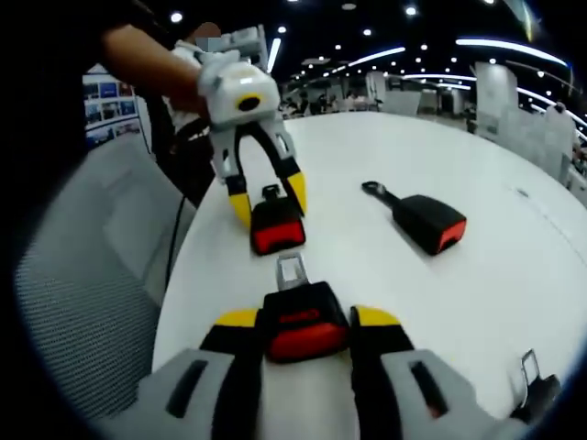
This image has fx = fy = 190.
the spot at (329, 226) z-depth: 20.6 cm
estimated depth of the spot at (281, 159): 20.8 cm
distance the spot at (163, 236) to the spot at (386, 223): 28.3 cm
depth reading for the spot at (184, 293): 15.4 cm
